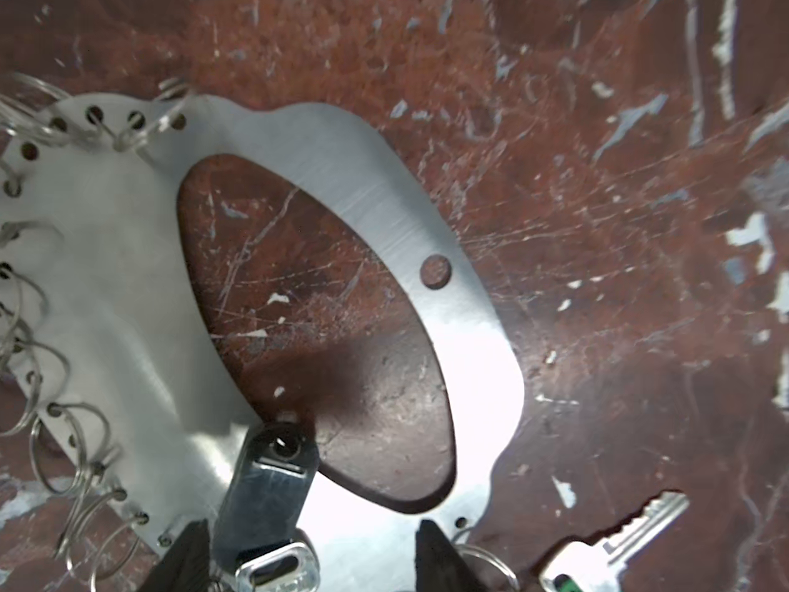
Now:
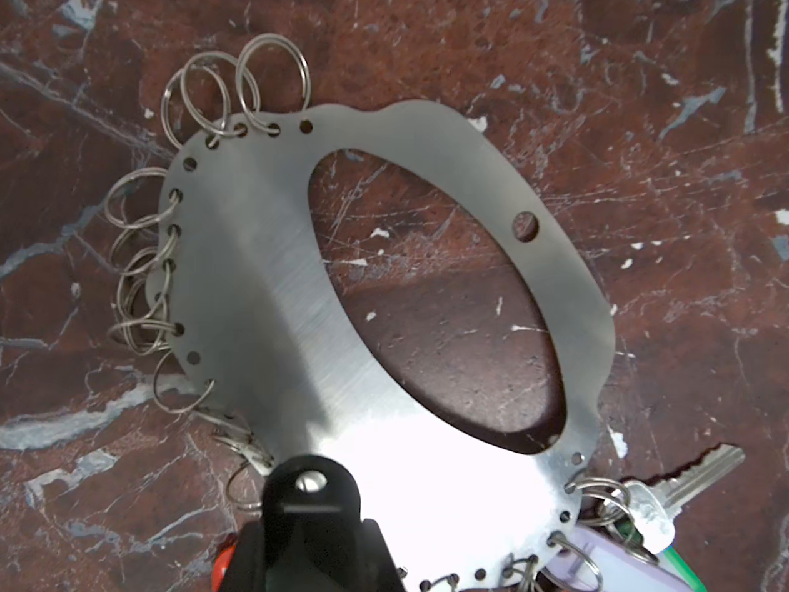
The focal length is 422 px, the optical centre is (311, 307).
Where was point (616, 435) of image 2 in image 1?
[563, 485]
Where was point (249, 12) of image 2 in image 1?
[80, 47]
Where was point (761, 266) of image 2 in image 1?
[712, 293]
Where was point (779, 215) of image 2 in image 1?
[731, 236]
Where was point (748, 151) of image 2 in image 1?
[695, 166]
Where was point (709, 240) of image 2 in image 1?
[655, 270]
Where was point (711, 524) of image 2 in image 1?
[667, 561]
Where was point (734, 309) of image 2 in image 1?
[684, 342]
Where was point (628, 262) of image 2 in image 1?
[565, 303]
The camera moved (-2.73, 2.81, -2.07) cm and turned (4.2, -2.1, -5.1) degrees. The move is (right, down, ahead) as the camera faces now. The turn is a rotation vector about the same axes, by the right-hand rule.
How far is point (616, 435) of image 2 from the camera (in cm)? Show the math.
Match in image 1: (563, 485)
Lens distortion: small, but non-square pixels can throw off triangulation
Depth by eye ≈ 14.7 cm
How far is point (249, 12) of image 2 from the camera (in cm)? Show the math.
Match in image 1: (80, 47)
Lens distortion: small, but non-square pixels can throw off triangulation
Depth by eye ≈ 12.6 cm
